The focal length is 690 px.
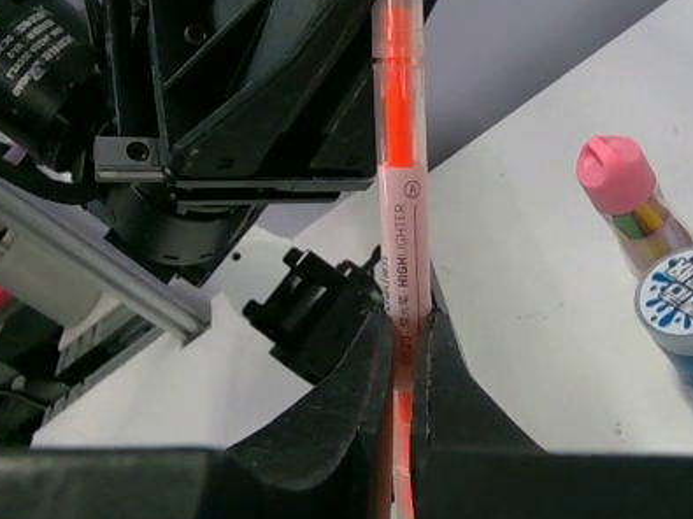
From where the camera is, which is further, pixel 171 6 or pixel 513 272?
pixel 513 272

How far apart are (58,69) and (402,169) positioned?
0.593 ft

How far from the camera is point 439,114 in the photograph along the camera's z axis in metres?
0.752

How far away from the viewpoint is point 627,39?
2.154 feet

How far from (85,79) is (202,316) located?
61.7 centimetres

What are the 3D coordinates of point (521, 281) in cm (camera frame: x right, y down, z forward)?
(14.5, 1.8, 55.7)

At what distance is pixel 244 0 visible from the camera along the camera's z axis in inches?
6.74

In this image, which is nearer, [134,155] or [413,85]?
[413,85]

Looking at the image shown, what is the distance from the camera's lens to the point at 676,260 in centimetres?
38.6

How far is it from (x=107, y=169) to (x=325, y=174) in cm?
5.5

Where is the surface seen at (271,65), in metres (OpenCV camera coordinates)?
(-0.016, -0.043, 0.156)

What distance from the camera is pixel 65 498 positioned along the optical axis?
1.37 inches

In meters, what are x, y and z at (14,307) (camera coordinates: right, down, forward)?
(-0.621, 0.090, 1.393)

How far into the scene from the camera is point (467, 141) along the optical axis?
0.773m

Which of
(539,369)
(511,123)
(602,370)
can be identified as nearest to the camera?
(602,370)

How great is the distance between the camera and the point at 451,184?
2.309 ft

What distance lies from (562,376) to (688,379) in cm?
10.0

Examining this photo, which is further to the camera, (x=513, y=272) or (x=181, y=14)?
(x=513, y=272)

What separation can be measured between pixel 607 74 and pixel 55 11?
530mm

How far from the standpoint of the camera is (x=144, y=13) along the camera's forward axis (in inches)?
7.63

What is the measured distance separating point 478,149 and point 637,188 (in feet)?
1.086

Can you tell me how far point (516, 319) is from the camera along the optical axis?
21.16 inches

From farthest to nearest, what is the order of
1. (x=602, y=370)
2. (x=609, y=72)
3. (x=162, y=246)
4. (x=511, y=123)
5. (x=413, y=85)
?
(x=511, y=123), (x=609, y=72), (x=602, y=370), (x=162, y=246), (x=413, y=85)
